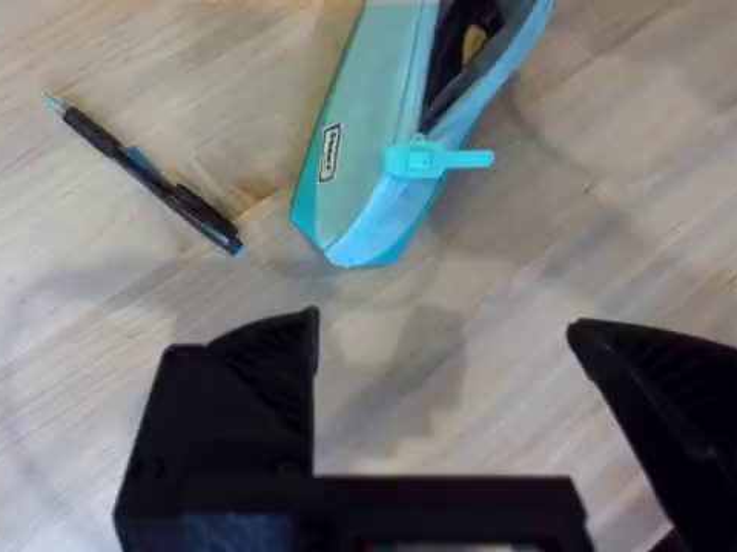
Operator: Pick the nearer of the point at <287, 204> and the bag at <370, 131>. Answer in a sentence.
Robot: Of the point at <287, 204> and the bag at <370, 131>, the shallower in depth is the bag at <370, 131>.
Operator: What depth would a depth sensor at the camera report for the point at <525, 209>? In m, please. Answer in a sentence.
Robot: In camera coordinates, the point at <525, 209> has a depth of 0.409 m.
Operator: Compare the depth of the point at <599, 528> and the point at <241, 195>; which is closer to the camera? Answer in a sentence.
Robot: Checking the point at <599, 528> against the point at <241, 195>, the one with less depth is the point at <241, 195>.
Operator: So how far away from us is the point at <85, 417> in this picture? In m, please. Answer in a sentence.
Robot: From where the picture was taken, the point at <85, 417> is about 0.312 m away.
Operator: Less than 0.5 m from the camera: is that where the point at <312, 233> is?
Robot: yes
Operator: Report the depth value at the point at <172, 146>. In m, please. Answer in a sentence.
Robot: The point at <172, 146> appears at a camera distance of 0.339 m.
